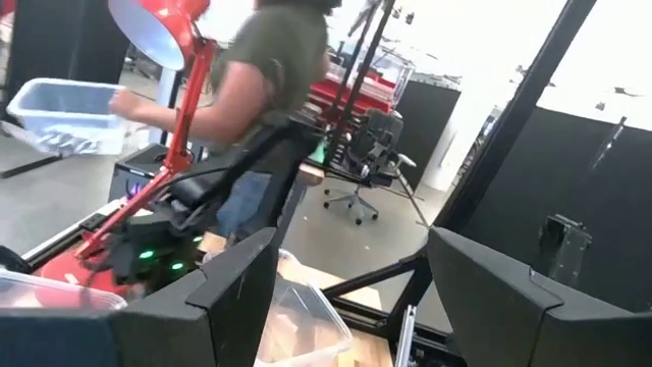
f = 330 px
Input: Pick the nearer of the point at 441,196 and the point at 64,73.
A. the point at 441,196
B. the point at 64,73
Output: B
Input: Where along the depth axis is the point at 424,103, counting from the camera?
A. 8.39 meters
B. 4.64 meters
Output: B
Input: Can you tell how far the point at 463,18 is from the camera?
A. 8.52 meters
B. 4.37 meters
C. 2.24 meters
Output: B
